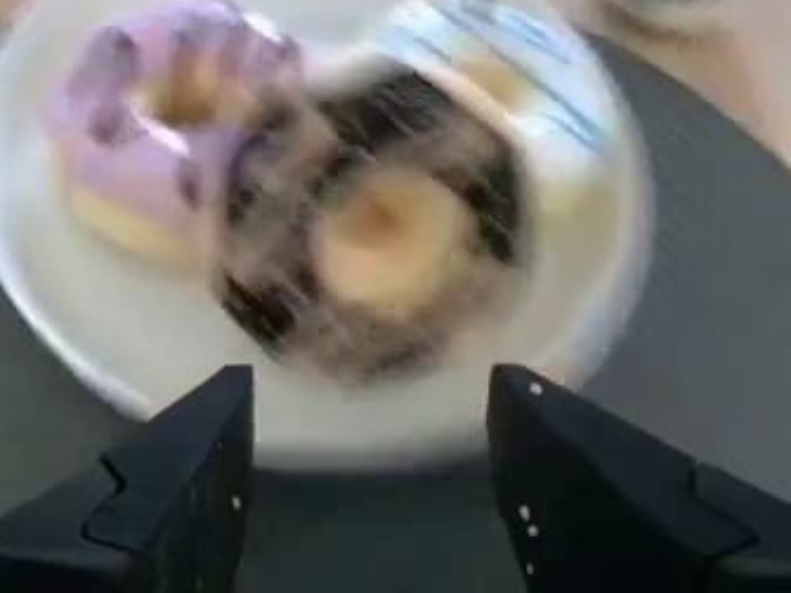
Do you know how far the fingertips are from the pink-iced donut? 14.5 centimetres
